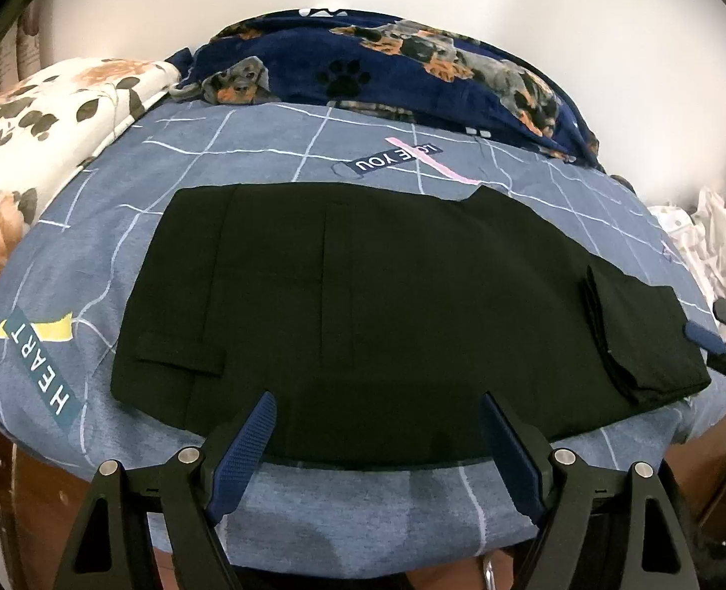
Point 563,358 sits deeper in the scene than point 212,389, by 2.1 inches.
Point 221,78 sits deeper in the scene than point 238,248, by 7.4 inches.
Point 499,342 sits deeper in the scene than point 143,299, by 1.7 inches.
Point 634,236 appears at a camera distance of 15.1 inches.
